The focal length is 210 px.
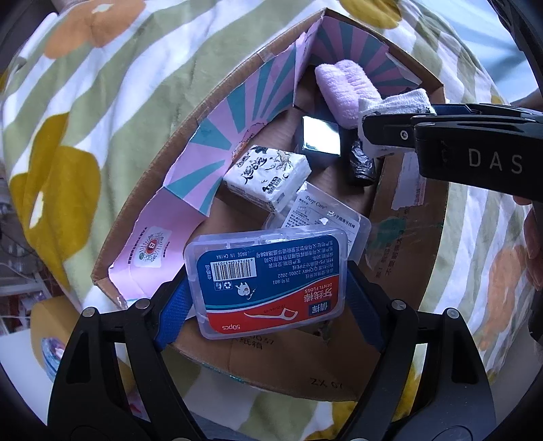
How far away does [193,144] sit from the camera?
0.360 ft

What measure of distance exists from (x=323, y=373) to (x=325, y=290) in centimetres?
7.4

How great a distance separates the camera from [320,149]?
185 millimetres

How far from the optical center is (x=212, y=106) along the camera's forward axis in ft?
0.356

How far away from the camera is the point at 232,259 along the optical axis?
0.279 feet

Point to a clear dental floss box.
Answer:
(268, 278)

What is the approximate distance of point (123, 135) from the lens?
0.191 metres

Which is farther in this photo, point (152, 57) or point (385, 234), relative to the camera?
point (152, 57)

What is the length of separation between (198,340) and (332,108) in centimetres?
22.9

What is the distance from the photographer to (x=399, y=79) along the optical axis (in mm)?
183

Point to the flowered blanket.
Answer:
[68,102]

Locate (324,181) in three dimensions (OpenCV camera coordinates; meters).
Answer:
(0.055, -0.030, 0.214)

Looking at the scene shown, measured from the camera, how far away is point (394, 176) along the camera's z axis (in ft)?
0.614

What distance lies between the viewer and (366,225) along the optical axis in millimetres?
180

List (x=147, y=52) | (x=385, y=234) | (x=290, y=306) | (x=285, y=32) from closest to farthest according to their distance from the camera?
(x=290, y=306) → (x=285, y=32) → (x=385, y=234) → (x=147, y=52)

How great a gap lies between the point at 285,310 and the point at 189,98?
0.775 feet

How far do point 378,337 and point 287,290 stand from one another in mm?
46

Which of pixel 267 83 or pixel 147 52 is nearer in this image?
pixel 267 83

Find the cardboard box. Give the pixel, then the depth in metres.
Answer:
(162, 162), 0.094 metres

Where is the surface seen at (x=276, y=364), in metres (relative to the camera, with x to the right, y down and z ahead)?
(0.003, 0.095, 0.103)
